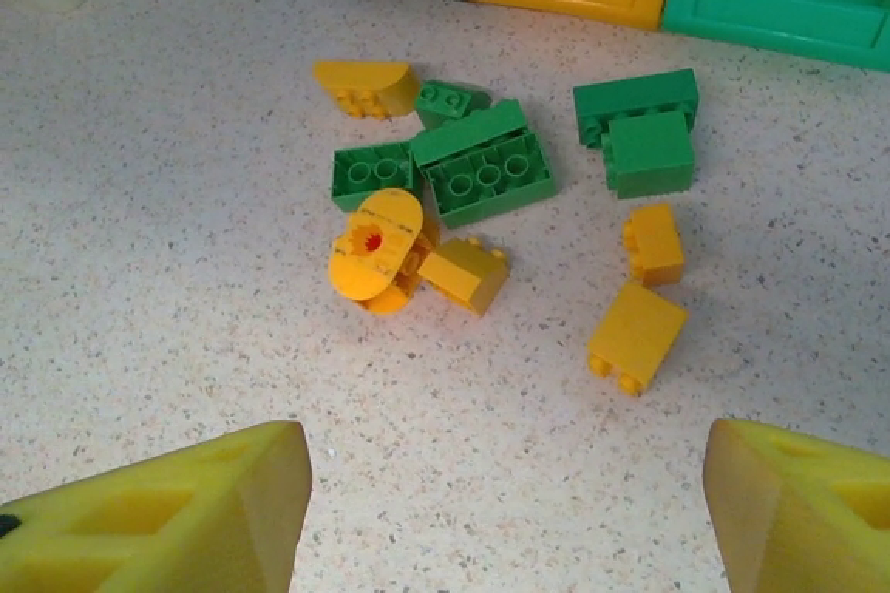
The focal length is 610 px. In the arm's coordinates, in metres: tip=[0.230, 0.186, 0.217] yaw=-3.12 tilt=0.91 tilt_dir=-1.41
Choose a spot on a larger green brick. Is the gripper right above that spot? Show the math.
Larger green brick: at (665, 91)
Spot straight below the gripper: (585, 490)
Offset right in the image ≈ 0.056 m
Offset up in the image ≈ 0.190 m
Image right, in the arm's axes = (cos(yaw), sin(yaw)) = (cos(-3.12), sin(-3.12)) = (-1.000, -0.022)
Image up, in the arm's axes = (-sin(yaw), cos(yaw)) = (0.022, -1.000)
Move = offset right * image right + offset up * image up = 0.056 * (-1.000, -0.022) + 0.190 * (0.022, -1.000) = (-0.052, -0.191) m
Target = tip + move = (0.230, 0.186) + (-0.052, -0.191) = (0.178, -0.005) m
Length of the move = sqrt((-0.052)^2 + (-0.191)^2) = 0.198 m
Lined up (within 0.02 m)? 0.198 >= 0.02, so no
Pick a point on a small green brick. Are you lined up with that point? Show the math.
Small green brick: at (646, 149)
Spot straight below the gripper: (585, 490)
Offset right in the image ≈ 0.043 m
Offset up in the image ≈ 0.157 m
Image right, in the arm's axes = (cos(yaw), sin(yaw)) = (cos(-3.12), sin(-3.12)) = (-1.000, -0.022)
Image up, in the arm's axes = (-sin(yaw), cos(yaw)) = (0.022, -1.000)
Move = offset right * image right + offset up * image up = 0.043 * (-1.000, -0.022) + 0.157 * (0.022, -1.000) = (-0.040, -0.158) m
Target = tip + move = (0.230, 0.186) + (-0.040, -0.158) = (0.190, 0.028) m
Length of the move = sqrt((-0.040)^2 + (-0.158)^2) = 0.163 m
Lined up (within 0.02 m)? 0.163 >= 0.02, so no
